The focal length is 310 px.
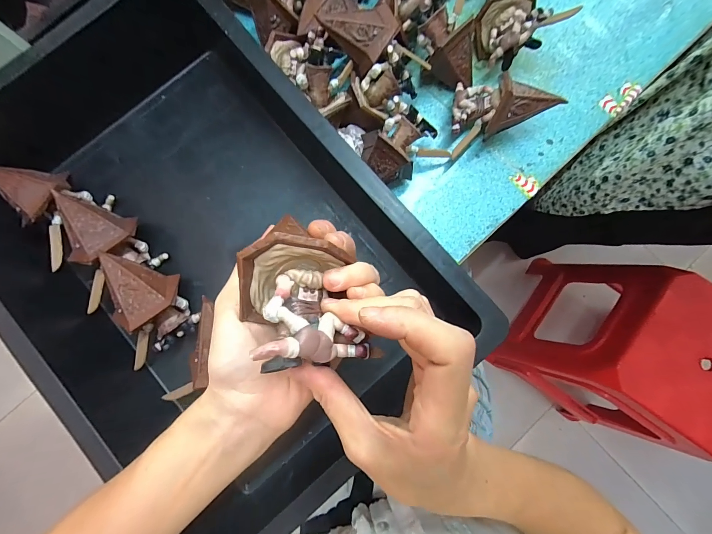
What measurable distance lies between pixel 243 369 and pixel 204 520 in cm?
24.2

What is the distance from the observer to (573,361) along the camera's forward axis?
2.351 ft

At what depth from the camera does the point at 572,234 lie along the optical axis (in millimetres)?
673

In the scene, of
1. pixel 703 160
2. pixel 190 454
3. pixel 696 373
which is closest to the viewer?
pixel 190 454

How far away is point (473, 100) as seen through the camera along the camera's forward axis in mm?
332

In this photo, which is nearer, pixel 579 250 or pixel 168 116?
pixel 168 116

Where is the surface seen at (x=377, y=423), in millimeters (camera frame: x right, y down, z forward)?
(11, 78, 156)

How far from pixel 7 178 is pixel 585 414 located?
1188 mm

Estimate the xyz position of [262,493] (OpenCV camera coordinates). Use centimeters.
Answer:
(-9.5, 23.1, 31.9)

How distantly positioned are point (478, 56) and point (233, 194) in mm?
323

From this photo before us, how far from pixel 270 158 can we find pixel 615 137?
42.2 centimetres

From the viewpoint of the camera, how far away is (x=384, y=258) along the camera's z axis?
0.342 meters

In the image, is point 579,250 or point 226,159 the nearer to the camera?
point 226,159

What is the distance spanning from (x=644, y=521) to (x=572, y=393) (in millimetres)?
411

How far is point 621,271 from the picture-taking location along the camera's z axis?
27.04 inches

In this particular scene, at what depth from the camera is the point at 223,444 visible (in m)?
0.171

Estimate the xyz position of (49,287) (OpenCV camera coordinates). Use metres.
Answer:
(-0.316, 0.021, 0.323)

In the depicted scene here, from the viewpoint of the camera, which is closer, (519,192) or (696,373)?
(519,192)

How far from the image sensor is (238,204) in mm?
345

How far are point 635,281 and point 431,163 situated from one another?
58.0 cm

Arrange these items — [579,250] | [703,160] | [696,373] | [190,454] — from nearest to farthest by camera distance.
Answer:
[190,454]
[703,160]
[696,373]
[579,250]

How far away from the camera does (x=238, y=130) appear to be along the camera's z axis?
0.357 metres

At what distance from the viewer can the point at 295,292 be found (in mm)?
165
